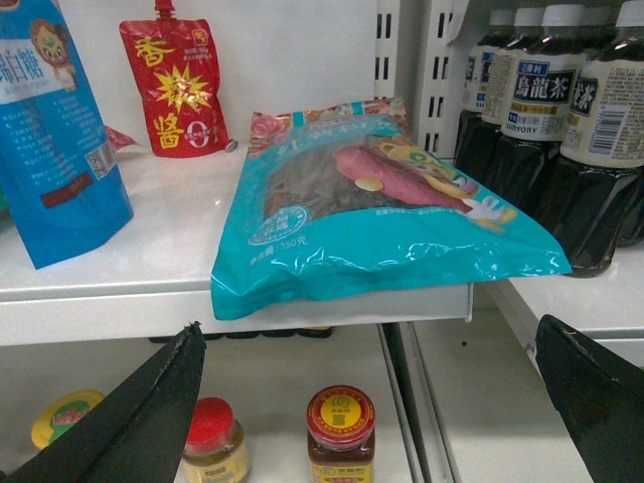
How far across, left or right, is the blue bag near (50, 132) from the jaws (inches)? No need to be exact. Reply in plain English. Seen from the wrist camera, the blue bag near (50, 132) is offset from the fingertips by 8 inches left.
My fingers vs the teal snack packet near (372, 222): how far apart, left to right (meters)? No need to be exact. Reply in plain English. The arm's lateral step to align the jaws with the teal snack packet near (372, 222) is 0.02 meters right.
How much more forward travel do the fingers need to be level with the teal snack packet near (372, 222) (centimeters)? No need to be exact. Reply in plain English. The teal snack packet near (372, 222) lies ahead of the gripper tips, along the gripper axis, by 14 centimeters.
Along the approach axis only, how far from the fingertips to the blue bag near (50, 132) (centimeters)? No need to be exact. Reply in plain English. For the fingertips to be even with the blue bag near (50, 132), the arm must advance 19 centimeters.
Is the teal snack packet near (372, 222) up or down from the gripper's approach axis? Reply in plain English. In the gripper frame, pointing straight at the teal snack packet near (372, 222) requires the gripper to move down.
